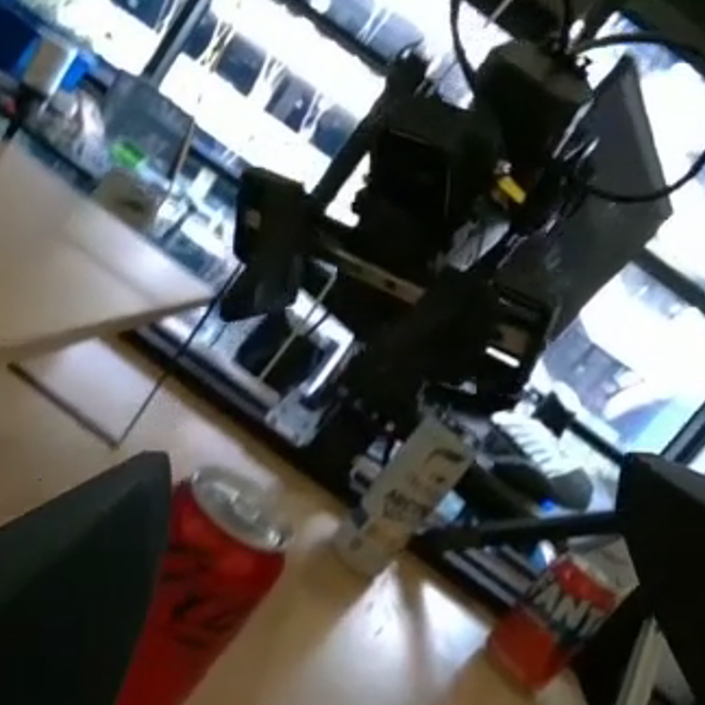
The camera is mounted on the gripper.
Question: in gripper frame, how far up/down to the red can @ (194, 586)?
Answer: down by 130 mm

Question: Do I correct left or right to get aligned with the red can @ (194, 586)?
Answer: left

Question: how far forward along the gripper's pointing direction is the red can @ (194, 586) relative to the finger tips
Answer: 141 mm

